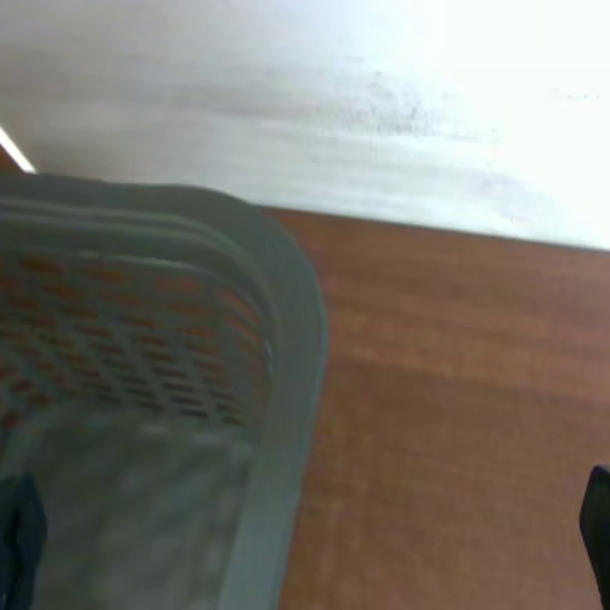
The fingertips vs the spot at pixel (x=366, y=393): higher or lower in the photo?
lower

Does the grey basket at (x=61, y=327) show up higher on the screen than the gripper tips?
yes

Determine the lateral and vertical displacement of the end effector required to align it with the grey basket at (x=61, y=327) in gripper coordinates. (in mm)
152 left; 84 down

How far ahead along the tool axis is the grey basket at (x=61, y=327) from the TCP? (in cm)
21.8

